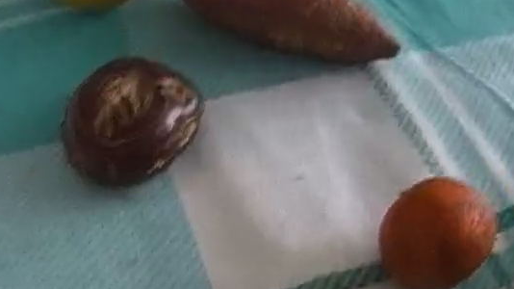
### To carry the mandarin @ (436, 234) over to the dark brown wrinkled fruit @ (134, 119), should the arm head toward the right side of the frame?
No

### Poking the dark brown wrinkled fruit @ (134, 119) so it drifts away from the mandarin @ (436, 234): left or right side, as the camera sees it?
Right

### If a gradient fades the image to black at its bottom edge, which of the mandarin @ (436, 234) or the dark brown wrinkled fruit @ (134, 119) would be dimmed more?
The mandarin

